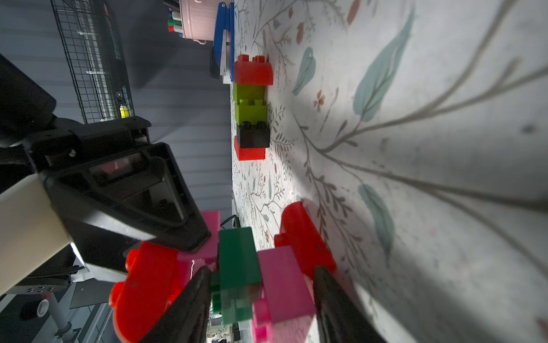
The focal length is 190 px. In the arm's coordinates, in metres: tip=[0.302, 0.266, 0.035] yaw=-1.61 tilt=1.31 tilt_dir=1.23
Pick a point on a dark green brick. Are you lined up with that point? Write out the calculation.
Dark green brick: at (237, 255)
Spot straight below the gripper: (266, 277)
Error right in the image ≈ -0.010 m
Error up in the image ≈ 0.008 m
Image right, in the arm's axes = (cos(yaw), sin(yaw)) = (cos(-1.61), sin(-1.61)) = (-0.039, -0.999)
Image up, in the arm's axes = (-sin(yaw), cos(yaw)) = (0.999, -0.039)
Move = error right · image right + error up · image up = -0.010 · (-0.039, -0.999) + 0.008 · (0.999, -0.039) = (0.008, 0.010) m
New position = tip + move = (0.302, 0.266) + (0.008, 0.010) = (0.310, 0.276) m
Length of the move = √(0.008² + 0.010²) = 0.013 m
Lined up (within 0.02 m)? 0.013 < 0.02, so yes
